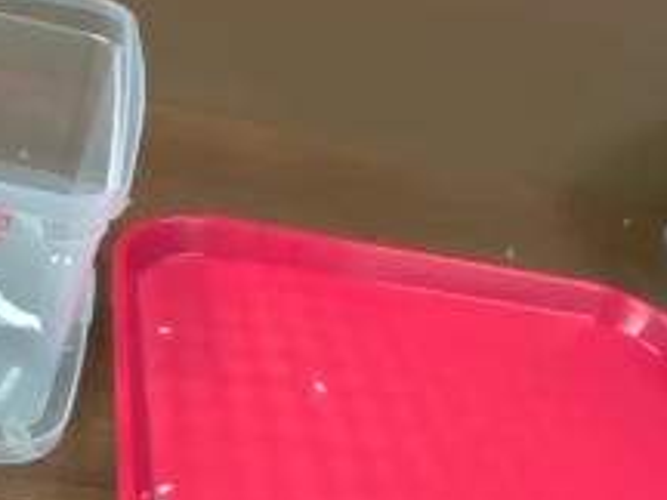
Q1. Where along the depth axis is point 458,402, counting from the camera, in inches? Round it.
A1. 17

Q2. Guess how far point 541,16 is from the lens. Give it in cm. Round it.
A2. 63

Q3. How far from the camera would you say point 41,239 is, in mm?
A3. 283

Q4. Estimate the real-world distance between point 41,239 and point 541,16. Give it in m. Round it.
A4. 0.43

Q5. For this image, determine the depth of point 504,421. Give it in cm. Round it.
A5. 44

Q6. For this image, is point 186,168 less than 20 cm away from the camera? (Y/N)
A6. N

